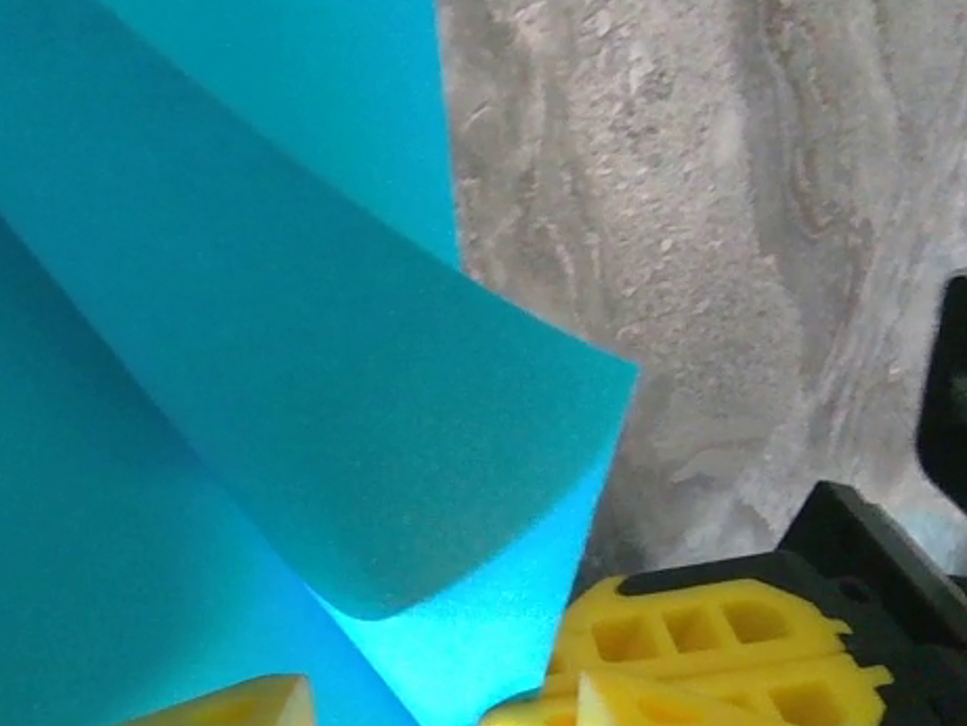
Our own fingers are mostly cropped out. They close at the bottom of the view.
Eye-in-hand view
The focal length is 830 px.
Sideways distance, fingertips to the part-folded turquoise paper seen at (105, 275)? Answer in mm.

Close to 32 mm left.

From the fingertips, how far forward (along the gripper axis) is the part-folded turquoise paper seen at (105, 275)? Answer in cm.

Approx. 0.7 cm.

